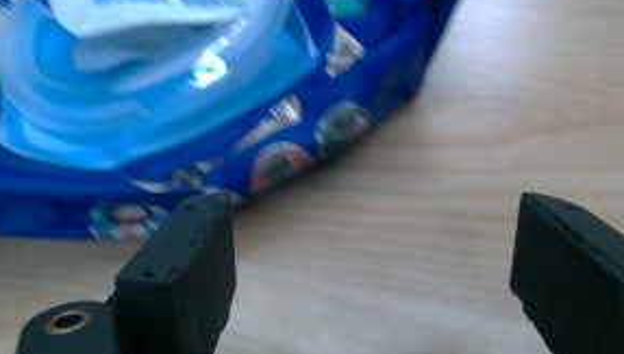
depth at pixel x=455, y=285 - 0.13 m
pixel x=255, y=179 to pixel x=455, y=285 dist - 0.07 m
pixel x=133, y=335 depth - 0.06 m
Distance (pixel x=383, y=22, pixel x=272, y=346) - 0.12 m
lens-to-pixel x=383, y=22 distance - 0.17 m
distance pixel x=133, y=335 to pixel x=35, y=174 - 0.09 m
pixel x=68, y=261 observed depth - 0.14 m
